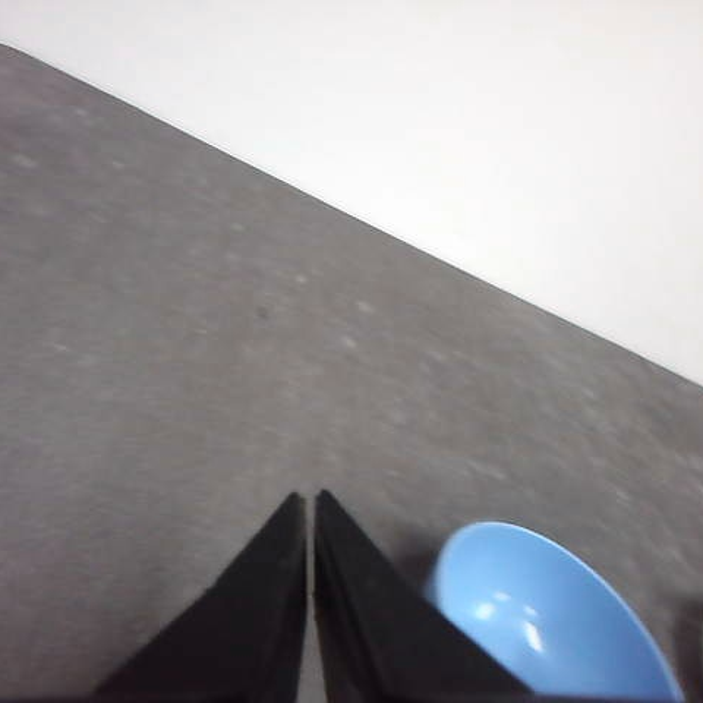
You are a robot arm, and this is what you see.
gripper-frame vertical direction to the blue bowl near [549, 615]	down
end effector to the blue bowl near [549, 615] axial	0.184 meters
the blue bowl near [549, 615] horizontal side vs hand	right
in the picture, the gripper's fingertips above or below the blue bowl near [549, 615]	above
